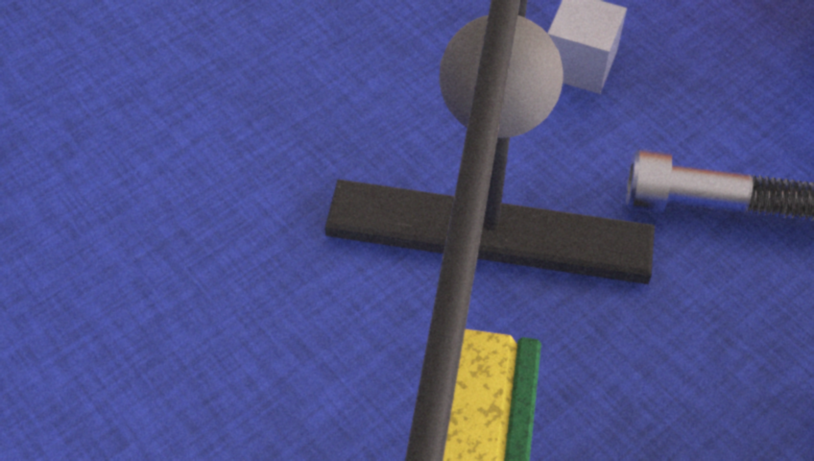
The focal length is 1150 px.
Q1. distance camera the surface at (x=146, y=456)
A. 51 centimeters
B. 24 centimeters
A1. A

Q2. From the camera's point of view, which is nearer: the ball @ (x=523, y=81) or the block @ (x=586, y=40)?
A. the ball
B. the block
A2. A

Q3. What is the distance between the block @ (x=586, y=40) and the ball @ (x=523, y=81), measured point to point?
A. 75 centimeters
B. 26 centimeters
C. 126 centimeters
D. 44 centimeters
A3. B

